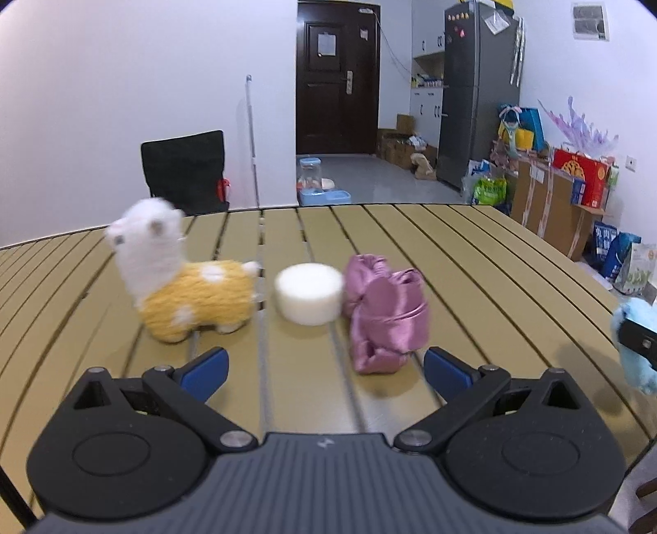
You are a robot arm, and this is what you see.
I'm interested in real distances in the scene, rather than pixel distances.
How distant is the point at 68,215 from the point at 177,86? 108.2 centimeters
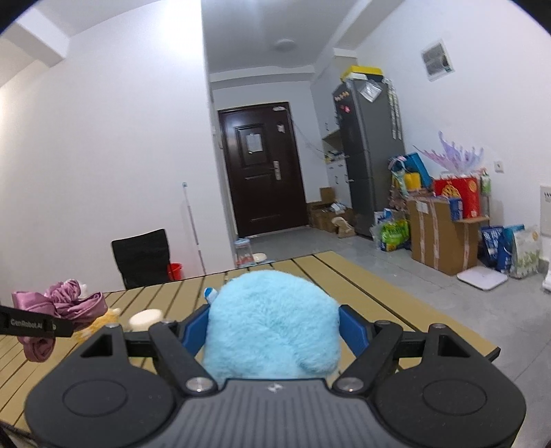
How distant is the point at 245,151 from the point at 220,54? 162.9 centimeters
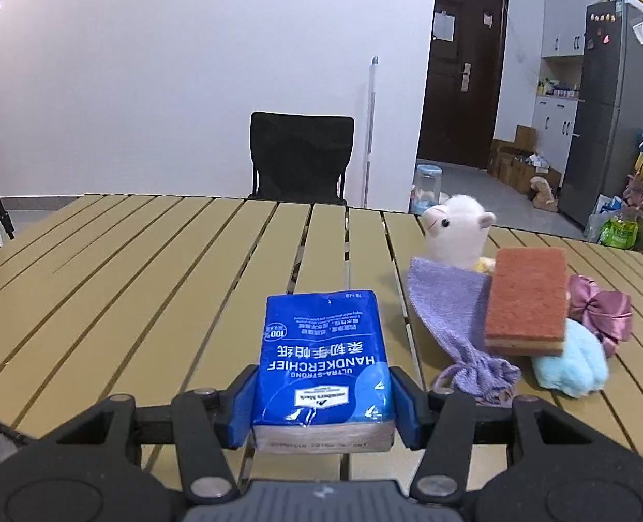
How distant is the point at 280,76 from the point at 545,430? 181.0 centimeters
